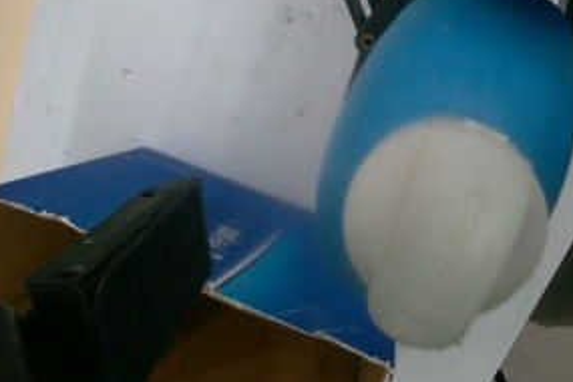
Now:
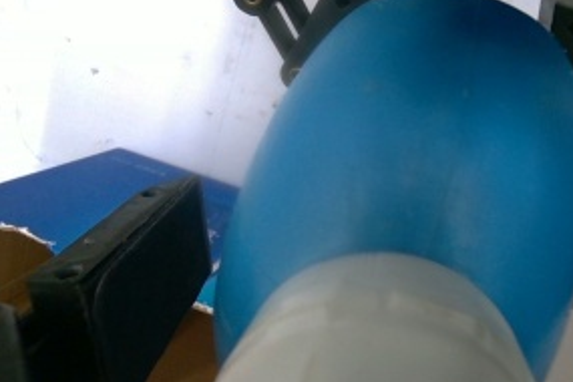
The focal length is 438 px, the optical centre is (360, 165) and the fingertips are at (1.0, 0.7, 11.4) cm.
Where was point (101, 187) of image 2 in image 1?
[129, 184]
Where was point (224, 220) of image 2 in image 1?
[246, 220]
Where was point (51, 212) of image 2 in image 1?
[83, 205]
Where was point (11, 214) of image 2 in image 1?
[51, 203]
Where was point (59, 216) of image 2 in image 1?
[92, 209]
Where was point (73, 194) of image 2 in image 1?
[101, 189]
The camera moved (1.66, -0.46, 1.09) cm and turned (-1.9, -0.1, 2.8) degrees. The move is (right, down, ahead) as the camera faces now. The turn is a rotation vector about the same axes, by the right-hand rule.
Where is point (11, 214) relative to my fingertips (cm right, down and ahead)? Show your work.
Same point in image 1: (51, 203)
Lens distortion: small
Corrected for the turn = (51, 203) rotated by (1.9, 0.1, -2.8) degrees = (55, 203)
Shift in x = 55 − 11 = 44 px
Pixels from centre = 55 − 360 = -305 px
Depth = (focal length × move right − pixels from centre × move ahead) / shift = (438 × 1.66 − (-305) × 1.09) / 44 = (727.08 − (-332.45)) / 44 = 1059.53 / 44 = 24.1 cm
Right of the camera ≈ -19.5 cm
Down from the camera ≈ 2.7 cm
Offset = (right, down, depth) − fingertips = (-19.5, 2.7, 24.1) − (1.0, 0.7, 11.4) = (-20.5, 2.0, 12.7) cm
Between the fingers? no
